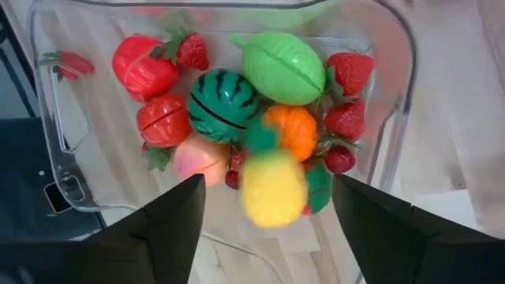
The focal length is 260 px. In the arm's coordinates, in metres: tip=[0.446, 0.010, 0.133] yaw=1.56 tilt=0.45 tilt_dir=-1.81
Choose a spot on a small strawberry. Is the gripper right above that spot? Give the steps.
Small strawberry: at (232, 174)
Where the gripper would land: (325, 133)
Gap right in the picture: about -0.082 m
Gap up in the picture: about -0.046 m
Picture right, in the arm's axes = (cos(yaw), sin(yaw)) = (cos(1.56), sin(1.56)) = (0.011, 1.000)
Picture up, in the arm's axes = (-sin(yaw), cos(yaw)) = (-1.000, 0.011)
Move = gap right * picture right + gap up * picture up = -0.082 * (0.011, 1.000) + (-0.046) * (-1.000, 0.011) = (0.045, -0.083) m
New position = tip + move = (0.446, 0.010) + (0.045, -0.083) = (0.491, -0.073) m
Distance to move = sqrt(0.045^2 + (-0.083)^2) = 0.094 m
Lined up (within 0.02 m)? 0.094 >= 0.02, so no
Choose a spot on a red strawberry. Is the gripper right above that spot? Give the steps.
Red strawberry: at (344, 118)
Where the gripper would land: (325, 133)
Gap right in the picture: about 0.014 m
Gap up in the picture: about 0.014 m
Picture right, in the arm's axes = (cos(yaw), sin(yaw)) = (cos(1.56), sin(1.56)) = (0.011, 1.000)
Picture up, in the arm's axes = (-sin(yaw), cos(yaw)) = (-1.000, 0.011)
Move = gap right * picture right + gap up * picture up = 0.014 * (0.011, 1.000) + 0.014 * (-1.000, 0.011) = (-0.014, 0.014) m
New position = tip + move = (0.446, 0.010) + (-0.014, 0.014) = (0.432, 0.024) m
Distance to move = sqrt((-0.014)^2 + 0.014^2) = 0.01980 m
Lined up (within 0.02 m)? 0.01980 < 0.02, so yes
